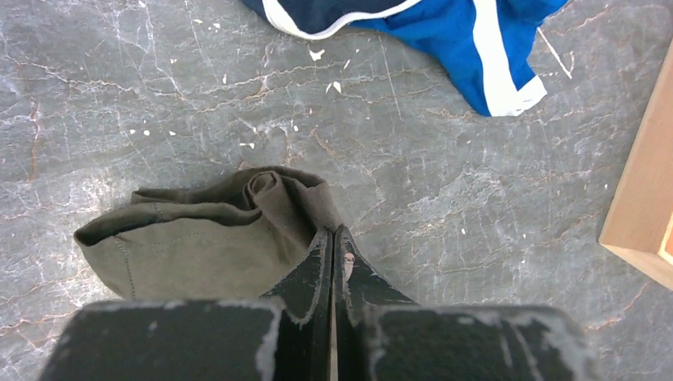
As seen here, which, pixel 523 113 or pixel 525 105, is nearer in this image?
pixel 525 105

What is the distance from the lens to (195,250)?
0.207m

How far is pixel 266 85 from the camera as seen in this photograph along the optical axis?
230mm

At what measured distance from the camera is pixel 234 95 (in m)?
0.223

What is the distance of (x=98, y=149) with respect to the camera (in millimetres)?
198

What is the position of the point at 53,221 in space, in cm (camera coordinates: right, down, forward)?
(-15.4, 1.7, 19.3)

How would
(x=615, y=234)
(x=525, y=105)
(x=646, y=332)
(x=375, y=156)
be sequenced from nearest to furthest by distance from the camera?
(x=375, y=156)
(x=525, y=105)
(x=615, y=234)
(x=646, y=332)

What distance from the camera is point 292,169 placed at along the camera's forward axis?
0.221 m

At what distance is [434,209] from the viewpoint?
0.286 meters

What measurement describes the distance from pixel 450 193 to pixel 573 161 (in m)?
0.152

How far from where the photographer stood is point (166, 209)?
0.202m

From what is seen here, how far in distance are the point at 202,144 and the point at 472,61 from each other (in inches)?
7.46

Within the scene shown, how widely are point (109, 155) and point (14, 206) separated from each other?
0.052m

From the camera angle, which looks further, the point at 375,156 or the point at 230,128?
the point at 375,156

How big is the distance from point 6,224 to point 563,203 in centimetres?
42.4

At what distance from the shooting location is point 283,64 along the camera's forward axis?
0.764 ft

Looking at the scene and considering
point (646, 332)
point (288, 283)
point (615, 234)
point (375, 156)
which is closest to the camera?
point (288, 283)

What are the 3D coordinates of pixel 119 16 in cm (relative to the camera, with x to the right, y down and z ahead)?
(-12.1, -9.7, 19.8)

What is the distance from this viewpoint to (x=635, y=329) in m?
0.403

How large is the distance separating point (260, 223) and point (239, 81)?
91mm

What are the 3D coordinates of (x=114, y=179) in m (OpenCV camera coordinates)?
(-0.127, -0.006, 0.202)

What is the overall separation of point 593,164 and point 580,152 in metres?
0.024

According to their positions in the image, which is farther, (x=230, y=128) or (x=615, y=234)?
(x=615, y=234)
